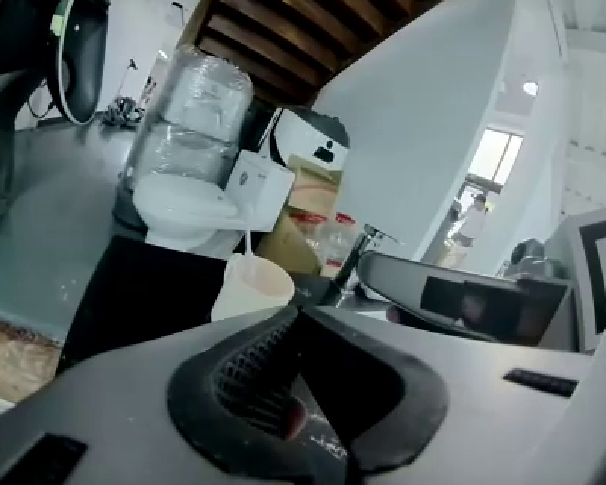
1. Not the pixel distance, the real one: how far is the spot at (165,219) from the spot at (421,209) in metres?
1.257 m
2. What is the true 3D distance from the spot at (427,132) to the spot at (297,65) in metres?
1.461 m
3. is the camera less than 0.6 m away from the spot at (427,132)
No
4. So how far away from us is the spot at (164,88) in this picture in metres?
0.928 m
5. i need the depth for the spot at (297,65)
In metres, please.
1.782 m
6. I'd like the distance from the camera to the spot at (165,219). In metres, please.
0.845 m
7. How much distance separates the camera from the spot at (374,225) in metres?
1.404 m
